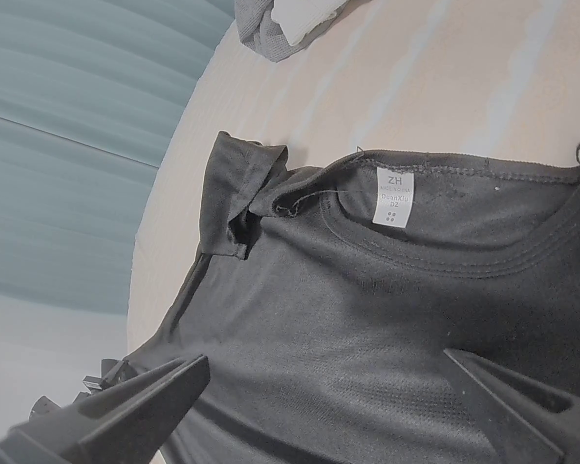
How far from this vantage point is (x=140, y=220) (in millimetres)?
1698

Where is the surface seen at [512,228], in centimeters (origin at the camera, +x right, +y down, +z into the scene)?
(8.7, -0.1, 7.7)

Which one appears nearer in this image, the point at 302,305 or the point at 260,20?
the point at 302,305

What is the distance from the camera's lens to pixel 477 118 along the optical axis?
9.8cm

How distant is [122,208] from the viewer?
1590 mm

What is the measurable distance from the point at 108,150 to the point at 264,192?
1.625 meters

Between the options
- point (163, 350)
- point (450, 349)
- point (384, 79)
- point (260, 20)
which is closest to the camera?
point (450, 349)

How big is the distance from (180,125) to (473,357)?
1212 mm

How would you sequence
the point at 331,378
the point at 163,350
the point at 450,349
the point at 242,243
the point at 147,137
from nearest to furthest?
the point at 450,349
the point at 331,378
the point at 242,243
the point at 163,350
the point at 147,137

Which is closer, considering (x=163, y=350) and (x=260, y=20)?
(x=260, y=20)

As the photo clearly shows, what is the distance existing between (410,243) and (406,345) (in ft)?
0.160

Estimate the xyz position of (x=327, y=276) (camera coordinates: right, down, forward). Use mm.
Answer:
(22, 26, 149)

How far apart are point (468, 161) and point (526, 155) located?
0.087ft

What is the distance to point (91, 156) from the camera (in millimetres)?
1291

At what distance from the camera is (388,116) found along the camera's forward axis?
0.144 m

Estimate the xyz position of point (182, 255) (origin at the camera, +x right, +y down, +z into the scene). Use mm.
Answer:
(-187, 41, 427)

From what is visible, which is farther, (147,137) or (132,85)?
(147,137)

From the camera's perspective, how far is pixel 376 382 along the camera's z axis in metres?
0.108

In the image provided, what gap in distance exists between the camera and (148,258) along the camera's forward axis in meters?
0.788

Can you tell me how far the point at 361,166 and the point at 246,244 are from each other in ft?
0.434

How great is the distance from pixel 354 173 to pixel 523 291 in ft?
0.349

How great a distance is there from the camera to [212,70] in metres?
0.774

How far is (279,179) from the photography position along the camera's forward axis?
190 mm
